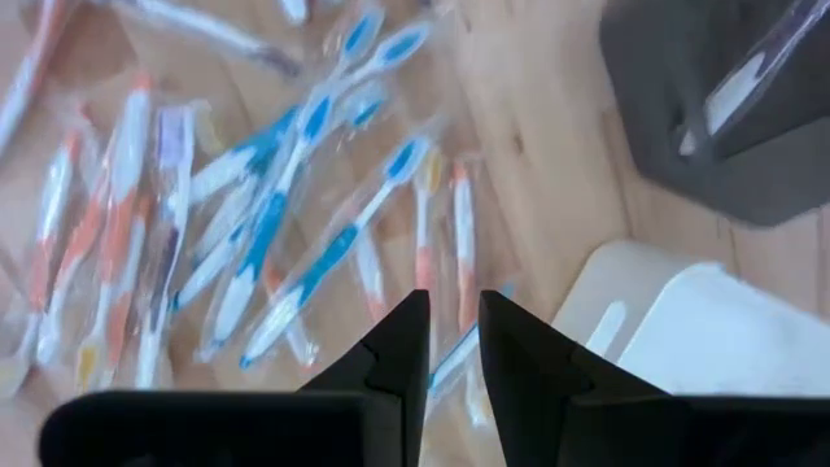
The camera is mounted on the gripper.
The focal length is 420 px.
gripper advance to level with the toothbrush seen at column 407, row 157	0.135 m
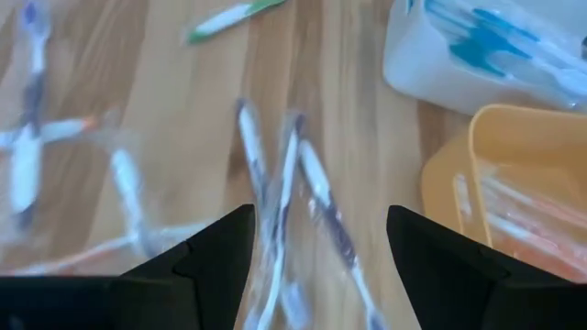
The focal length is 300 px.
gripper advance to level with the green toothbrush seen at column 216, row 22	0.212 m
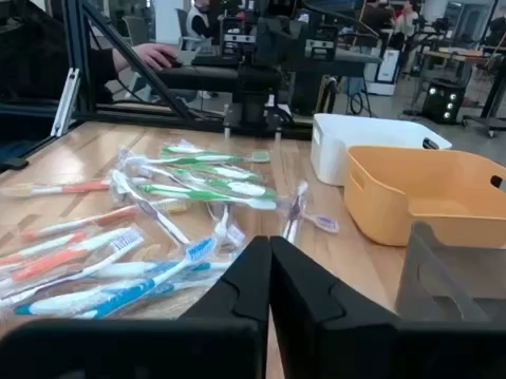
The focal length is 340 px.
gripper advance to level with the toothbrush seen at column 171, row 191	0.315 m
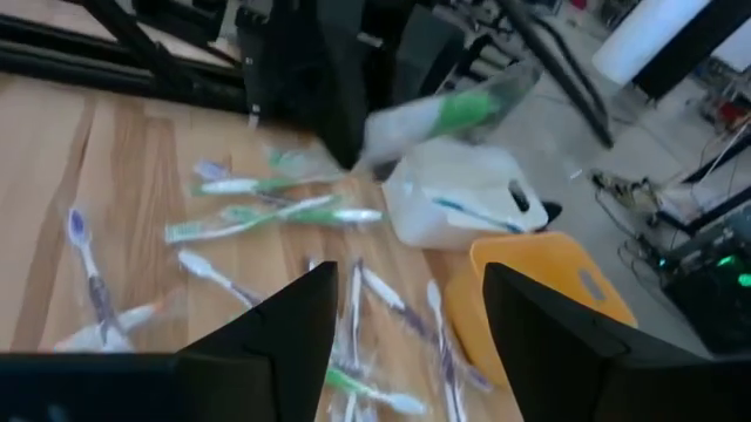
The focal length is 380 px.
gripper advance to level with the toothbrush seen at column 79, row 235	0.184 m
